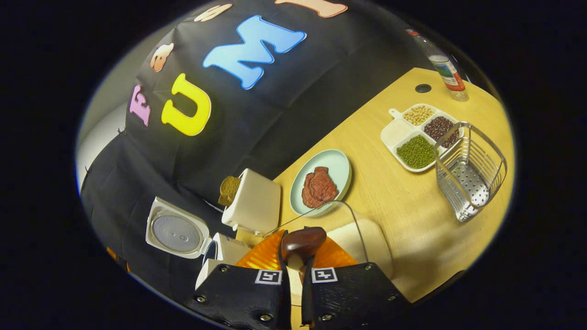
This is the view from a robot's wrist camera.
(1) Let me know the depth of the spot at <215, 139>. Give it in cm. No need to be exact.
Solution: 59 cm
(2) Would you say the spot at <375, 153> or the spot at <195, 126> is farther from the camera?
Solution: The spot at <195, 126>
(3) What distance separates the spot at <246, 183> from the camera (cm)? No need to be exact.
Solution: 43 cm
(4) Guess how far the spot at <215, 81> is from the lens. Give it in cm. No need to be exact.
Solution: 41 cm
(5) How far is the spot at <236, 182> from where the picture was taken (cm)? No need to be exact.
Solution: 41 cm
